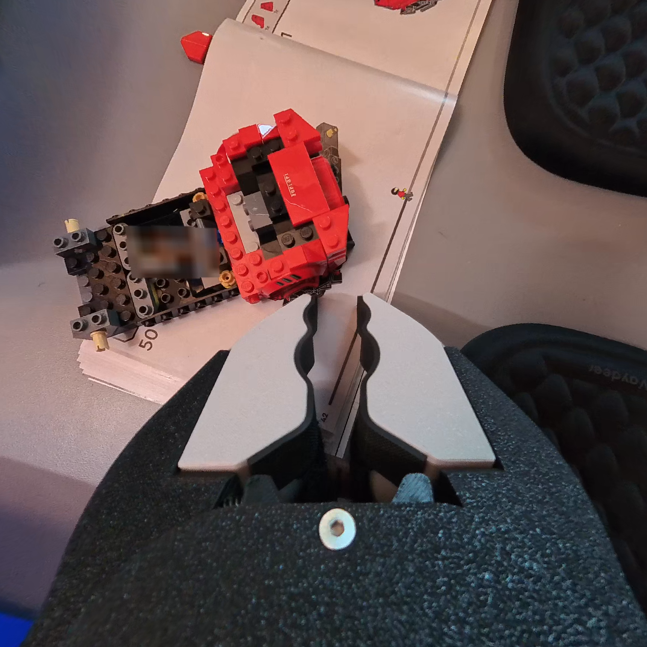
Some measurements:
I'm checking: point (313, 240) further than 6 cm from the camera? Write 1 for yes and 0 for no.
1
Is point (348, 103) at less than 7 cm from the camera? Write 1 for yes and 0 for no.
0
how far away is point (151, 129) from the camera in this shot
16.3 cm
